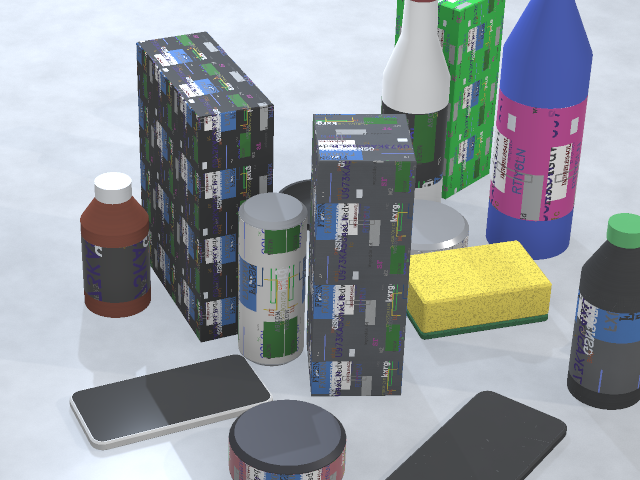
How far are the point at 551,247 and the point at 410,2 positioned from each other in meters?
0.251

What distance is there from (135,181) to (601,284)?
1.703 feet

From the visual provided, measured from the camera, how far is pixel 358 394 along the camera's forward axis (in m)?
1.284

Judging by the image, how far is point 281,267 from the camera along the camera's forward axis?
126.4 centimetres

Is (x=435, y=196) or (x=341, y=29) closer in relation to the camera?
(x=435, y=196)

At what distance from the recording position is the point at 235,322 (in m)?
1.345

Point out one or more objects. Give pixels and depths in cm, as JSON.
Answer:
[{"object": "sponge", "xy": [475, 290], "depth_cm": 135.1}, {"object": "phone", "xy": [168, 401], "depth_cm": 125.9}]

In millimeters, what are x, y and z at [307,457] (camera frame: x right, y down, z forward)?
(-9, 154, 1163)

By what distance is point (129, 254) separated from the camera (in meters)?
1.341

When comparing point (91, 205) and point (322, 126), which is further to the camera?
point (91, 205)

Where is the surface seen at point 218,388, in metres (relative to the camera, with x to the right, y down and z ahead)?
(-0.079, 0.115, 1.275)

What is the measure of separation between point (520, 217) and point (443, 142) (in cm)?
10.1

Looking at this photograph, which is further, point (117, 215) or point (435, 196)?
point (435, 196)

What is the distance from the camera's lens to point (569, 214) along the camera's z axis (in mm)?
1461

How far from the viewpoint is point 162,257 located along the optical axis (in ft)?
4.583

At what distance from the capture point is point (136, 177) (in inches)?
61.93

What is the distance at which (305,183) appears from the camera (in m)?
1.535

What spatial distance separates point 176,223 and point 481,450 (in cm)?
31.5
